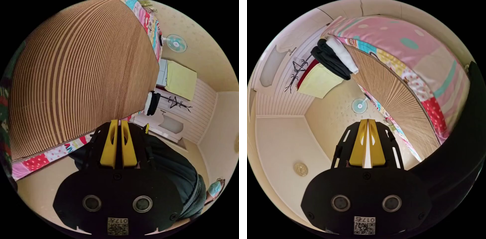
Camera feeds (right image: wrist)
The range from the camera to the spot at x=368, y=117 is 1.50 m.
